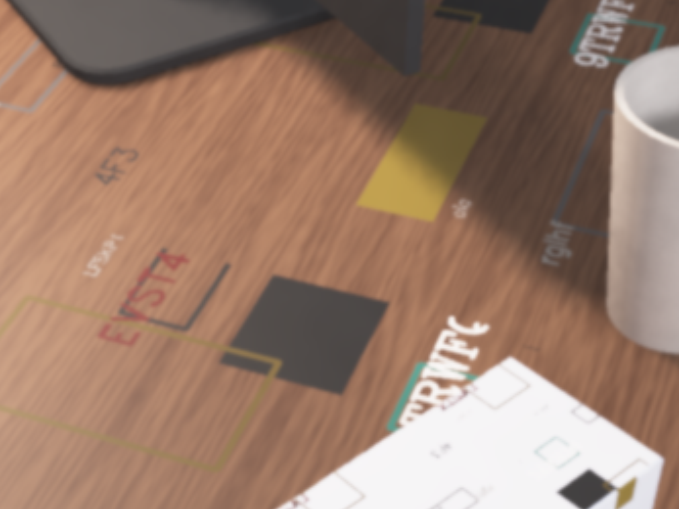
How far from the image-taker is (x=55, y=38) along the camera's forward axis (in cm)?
82.6

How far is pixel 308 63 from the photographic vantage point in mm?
827

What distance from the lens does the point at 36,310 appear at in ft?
2.204

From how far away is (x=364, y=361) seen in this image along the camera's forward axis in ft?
2.136
